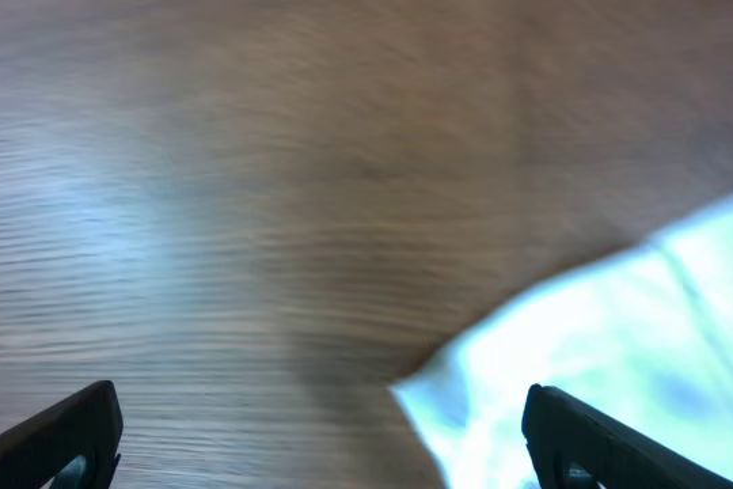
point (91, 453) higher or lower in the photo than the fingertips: lower
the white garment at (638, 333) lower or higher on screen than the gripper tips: higher
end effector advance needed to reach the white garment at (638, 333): 2.7 centimeters
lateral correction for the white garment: right
